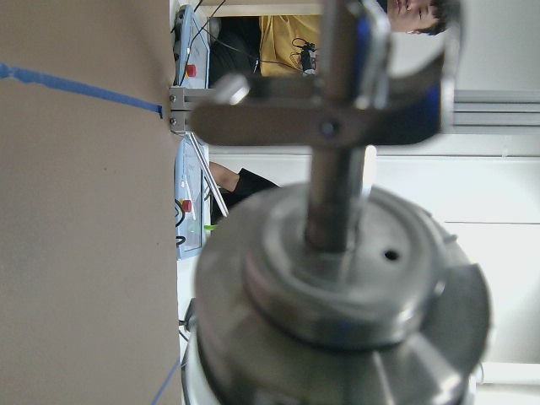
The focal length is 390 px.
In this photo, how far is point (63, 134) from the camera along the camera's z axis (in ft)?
1.063

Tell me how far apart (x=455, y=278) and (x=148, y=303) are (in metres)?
0.464

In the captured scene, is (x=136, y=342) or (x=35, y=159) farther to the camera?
(x=136, y=342)

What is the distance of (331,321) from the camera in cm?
10.2

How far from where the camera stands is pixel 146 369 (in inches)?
20.11

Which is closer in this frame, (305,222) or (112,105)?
(305,222)

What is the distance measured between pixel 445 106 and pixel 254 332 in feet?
0.252

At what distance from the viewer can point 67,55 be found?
0.326 m

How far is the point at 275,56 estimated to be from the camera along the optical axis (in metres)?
1.506

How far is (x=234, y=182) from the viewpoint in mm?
1706

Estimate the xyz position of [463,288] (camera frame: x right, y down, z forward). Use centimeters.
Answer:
(5.9, 2.7, 11.9)

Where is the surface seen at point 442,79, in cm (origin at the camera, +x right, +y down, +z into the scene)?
(4.1, -2.9, 9.3)

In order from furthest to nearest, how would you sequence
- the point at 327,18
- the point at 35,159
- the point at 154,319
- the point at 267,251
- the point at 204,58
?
the point at 204,58 → the point at 154,319 → the point at 35,159 → the point at 267,251 → the point at 327,18

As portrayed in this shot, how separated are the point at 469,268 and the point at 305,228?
0.177 ft

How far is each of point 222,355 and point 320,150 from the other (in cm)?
6.2

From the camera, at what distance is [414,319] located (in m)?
0.106

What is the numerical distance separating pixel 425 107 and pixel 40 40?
30.4 centimetres

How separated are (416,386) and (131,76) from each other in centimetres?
44.5

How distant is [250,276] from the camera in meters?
0.115

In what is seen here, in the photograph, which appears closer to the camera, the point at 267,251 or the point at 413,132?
the point at 413,132

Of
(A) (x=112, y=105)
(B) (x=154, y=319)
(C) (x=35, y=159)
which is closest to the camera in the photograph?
(C) (x=35, y=159)

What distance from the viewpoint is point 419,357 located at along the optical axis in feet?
0.341

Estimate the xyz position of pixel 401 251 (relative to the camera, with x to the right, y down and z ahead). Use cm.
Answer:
(3.9, 1.5, 11.8)
